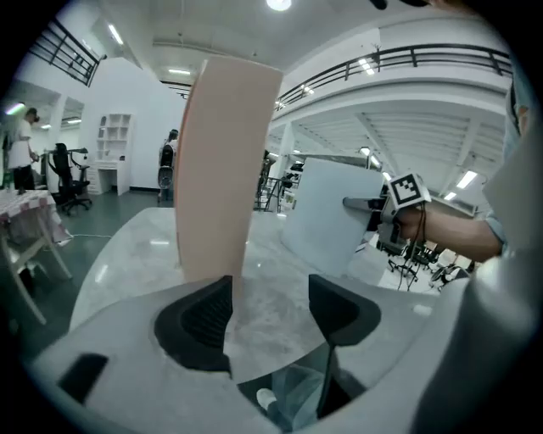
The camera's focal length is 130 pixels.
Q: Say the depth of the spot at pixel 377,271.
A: approx. 41.6 centimetres
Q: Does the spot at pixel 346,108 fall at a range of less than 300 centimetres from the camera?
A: yep
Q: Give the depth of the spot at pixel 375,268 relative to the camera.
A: approx. 43.8 centimetres
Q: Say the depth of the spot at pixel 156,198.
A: approx. 227.3 centimetres
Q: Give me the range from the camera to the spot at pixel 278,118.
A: approx. 313.5 centimetres
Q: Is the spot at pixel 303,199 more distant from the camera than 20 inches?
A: nope
